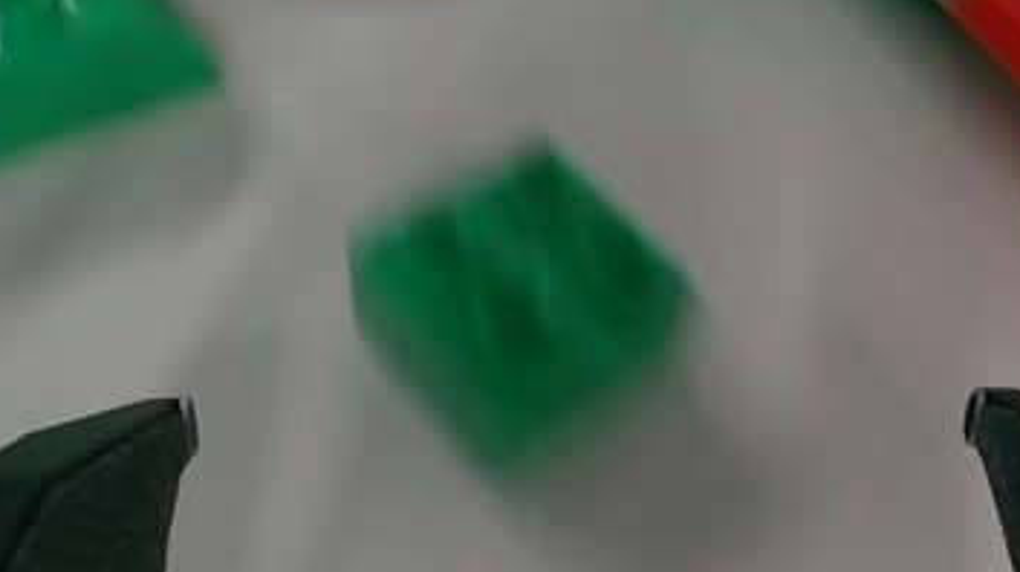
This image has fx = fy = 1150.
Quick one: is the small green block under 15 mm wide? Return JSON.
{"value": false}
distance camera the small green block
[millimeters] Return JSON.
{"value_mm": 142}
